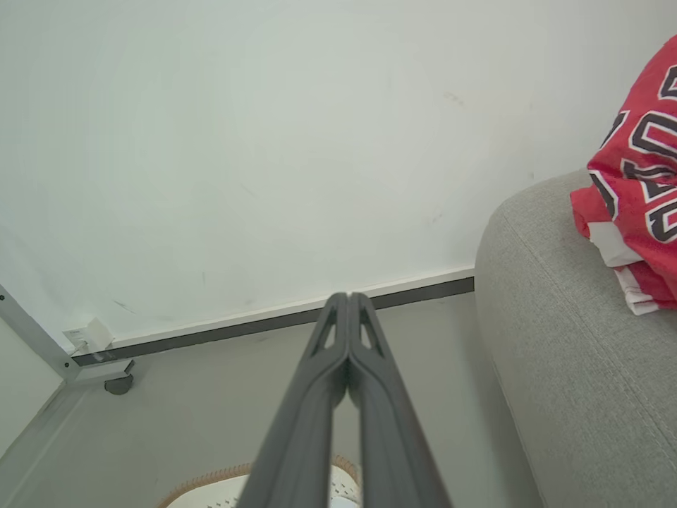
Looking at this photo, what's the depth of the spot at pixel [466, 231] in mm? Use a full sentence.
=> The spot at pixel [466, 231] appears at a camera distance of 732 millimetres.
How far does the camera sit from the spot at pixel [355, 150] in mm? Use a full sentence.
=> The camera is separated from the spot at pixel [355, 150] by 670 millimetres.
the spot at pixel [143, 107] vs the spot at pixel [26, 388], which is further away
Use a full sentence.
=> Ranking the spot at pixel [143, 107] and the spot at pixel [26, 388] by depth, the farther comes out as the spot at pixel [26, 388].
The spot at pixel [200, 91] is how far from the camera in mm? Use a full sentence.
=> From the viewpoint of this photo, the spot at pixel [200, 91] is 644 millimetres away.
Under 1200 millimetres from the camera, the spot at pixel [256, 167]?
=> yes
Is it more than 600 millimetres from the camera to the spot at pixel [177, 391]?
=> yes
